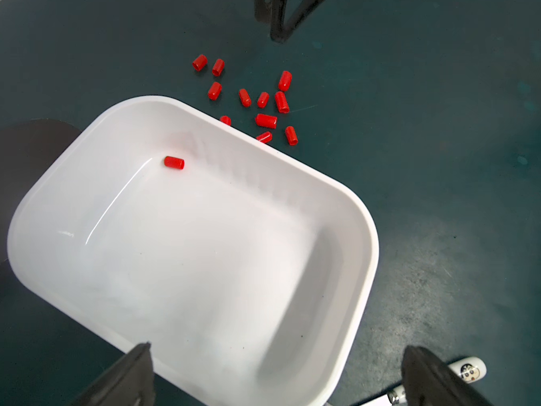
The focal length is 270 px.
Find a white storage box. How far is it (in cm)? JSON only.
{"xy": [218, 259], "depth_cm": 24.4}
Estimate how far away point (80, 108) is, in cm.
28.8
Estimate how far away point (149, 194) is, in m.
0.260
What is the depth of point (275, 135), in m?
0.298
